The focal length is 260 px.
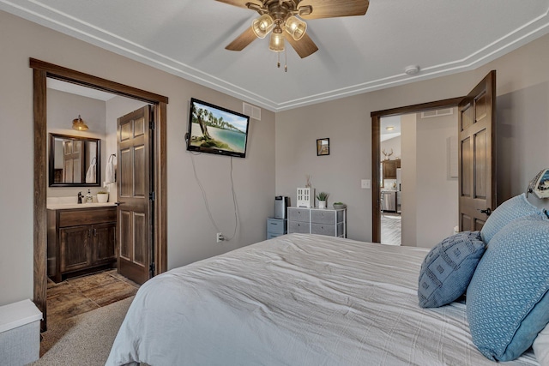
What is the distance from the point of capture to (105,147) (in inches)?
166

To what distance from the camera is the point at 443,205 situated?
3.96 m

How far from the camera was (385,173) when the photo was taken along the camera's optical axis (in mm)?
10062

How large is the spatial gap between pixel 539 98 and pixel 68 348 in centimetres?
438

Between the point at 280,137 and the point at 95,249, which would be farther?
the point at 280,137

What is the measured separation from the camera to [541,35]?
7.51 ft

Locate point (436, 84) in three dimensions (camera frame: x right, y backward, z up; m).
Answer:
(2.00, -3.18, 1.22)

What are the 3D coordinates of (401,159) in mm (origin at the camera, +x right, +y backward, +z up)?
(2237, -4516, 407)

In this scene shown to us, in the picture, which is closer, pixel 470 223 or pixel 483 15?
pixel 483 15

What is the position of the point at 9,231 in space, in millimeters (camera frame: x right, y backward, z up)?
(-1985, -1929, -367)

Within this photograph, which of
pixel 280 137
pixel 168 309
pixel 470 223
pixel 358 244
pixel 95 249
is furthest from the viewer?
pixel 280 137

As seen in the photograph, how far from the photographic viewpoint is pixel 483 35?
93.8 inches

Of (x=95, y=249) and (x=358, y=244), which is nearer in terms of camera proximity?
(x=358, y=244)

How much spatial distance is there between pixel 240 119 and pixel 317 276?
9.60ft

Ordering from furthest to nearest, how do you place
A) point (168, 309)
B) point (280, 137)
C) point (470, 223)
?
point (280, 137) > point (470, 223) > point (168, 309)

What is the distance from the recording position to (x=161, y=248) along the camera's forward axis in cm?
286

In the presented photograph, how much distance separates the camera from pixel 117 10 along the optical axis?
2.03 m

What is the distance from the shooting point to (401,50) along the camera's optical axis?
2.64 meters

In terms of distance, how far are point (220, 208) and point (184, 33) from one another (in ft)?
7.01

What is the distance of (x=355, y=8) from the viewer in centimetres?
164

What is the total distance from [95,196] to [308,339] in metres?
4.38

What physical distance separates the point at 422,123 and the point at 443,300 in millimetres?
3884

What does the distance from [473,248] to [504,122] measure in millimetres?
2413
